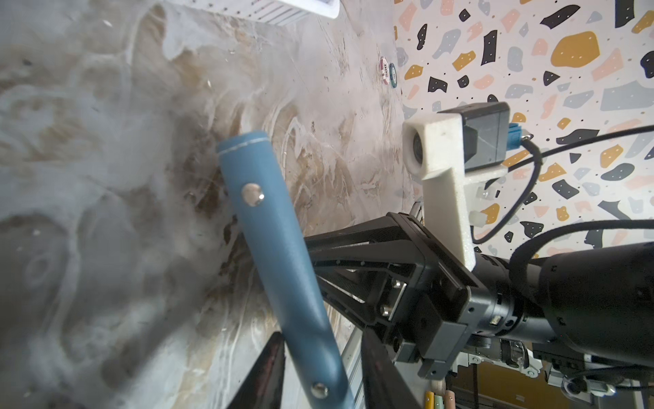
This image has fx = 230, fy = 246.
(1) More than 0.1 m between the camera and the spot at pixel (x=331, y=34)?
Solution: Yes.
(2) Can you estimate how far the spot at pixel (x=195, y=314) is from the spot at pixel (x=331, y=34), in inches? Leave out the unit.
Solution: 10.3
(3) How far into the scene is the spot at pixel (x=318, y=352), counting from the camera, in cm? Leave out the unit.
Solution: 8.7
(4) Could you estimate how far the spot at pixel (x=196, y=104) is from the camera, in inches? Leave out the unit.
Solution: 4.5
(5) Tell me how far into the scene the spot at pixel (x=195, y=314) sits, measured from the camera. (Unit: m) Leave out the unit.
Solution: 0.110
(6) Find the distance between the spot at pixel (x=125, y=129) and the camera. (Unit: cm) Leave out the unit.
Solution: 9.0
